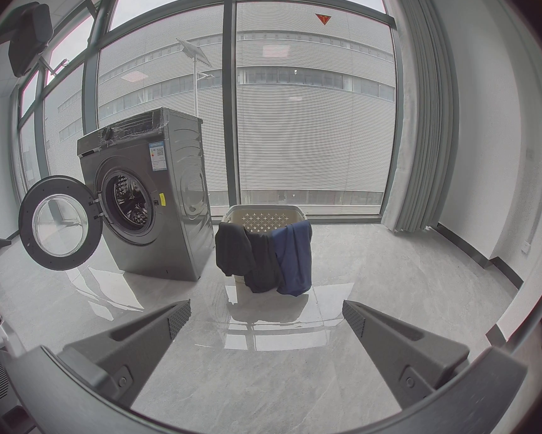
Would the machine seen at x=148, y=193 be more than 1100 mm from the camera in this shot?
no
Now find how far the clothes seen at x=265, y=255 is from the spot at x=389, y=296. Reply in plain English.
Going straight from the spot at x=389, y=296 to the clothes seen at x=265, y=255 covers 702 mm.
What distance is the spot at x=233, y=175 from the camera at? Reply in plain English.
The spot at x=233, y=175 lies at roughly 1197 mm from the camera.
Could you work out the distance between the spot at x=233, y=175 and the spot at x=281, y=194? Reply in plain English.
The Euclidean distance from the spot at x=233, y=175 to the spot at x=281, y=194 measures 461 mm.
camera to the spot at x=312, y=176 longer than camera to the clothes seen at x=265, y=255?
yes
Quick one: depth of the spot at x=166, y=201? Reply in plain English.
The photo places the spot at x=166, y=201 at a depth of 597 mm.
Which is farther from the spot the photo was taken from, the spot at x=377, y=176 or the spot at x=389, y=296? Reply in plain English.
In terms of distance to the camera, between the spot at x=377, y=176 and the spot at x=389, y=296 the larger belongs to the spot at x=377, y=176.
